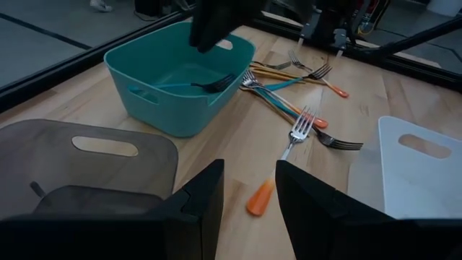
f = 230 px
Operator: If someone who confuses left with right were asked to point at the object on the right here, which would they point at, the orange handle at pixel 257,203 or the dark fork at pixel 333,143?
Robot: the orange handle
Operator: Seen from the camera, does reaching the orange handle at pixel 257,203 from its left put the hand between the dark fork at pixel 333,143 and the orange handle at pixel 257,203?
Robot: no
